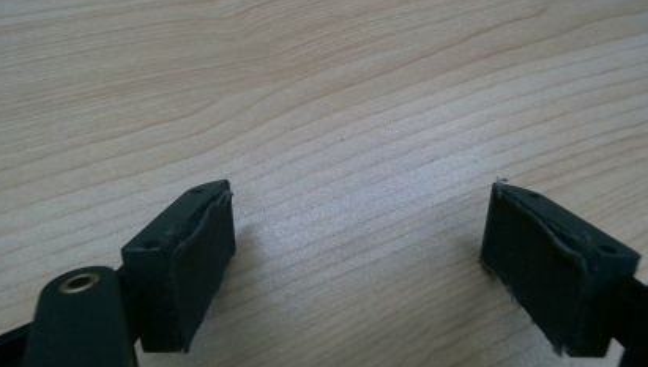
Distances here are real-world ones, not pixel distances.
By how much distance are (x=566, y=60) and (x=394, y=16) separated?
80 mm

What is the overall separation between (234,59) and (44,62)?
3.16 inches

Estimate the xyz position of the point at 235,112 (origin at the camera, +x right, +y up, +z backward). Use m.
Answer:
(-0.035, 0.028, -0.136)

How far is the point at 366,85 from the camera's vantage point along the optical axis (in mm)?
143

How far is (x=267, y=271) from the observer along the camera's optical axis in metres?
0.110

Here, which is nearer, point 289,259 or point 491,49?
point 289,259

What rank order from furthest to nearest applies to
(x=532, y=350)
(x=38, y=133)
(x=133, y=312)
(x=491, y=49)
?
(x=491, y=49) > (x=38, y=133) > (x=532, y=350) > (x=133, y=312)

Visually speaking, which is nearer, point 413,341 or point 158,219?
point 158,219

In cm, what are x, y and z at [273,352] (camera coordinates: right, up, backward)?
(-1.5, -4.9, -10.0)

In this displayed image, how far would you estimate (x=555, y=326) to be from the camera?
0.069 metres

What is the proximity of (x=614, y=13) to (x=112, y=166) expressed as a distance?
0.772ft

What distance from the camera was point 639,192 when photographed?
0.124 metres

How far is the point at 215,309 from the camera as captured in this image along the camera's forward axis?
0.344 feet

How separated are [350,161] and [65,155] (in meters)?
0.106

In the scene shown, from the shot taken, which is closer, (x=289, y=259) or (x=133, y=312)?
(x=133, y=312)

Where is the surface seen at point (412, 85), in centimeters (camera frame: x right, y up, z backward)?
(3.7, 4.1, -14.4)

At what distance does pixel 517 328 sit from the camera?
104mm

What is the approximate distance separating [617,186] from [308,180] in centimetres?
11.5

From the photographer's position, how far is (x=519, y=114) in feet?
0.454

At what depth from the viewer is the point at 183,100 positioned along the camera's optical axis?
13.8 centimetres

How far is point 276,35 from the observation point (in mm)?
155

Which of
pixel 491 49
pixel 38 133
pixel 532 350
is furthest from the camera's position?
pixel 491 49

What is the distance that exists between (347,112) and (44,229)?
4.49 inches
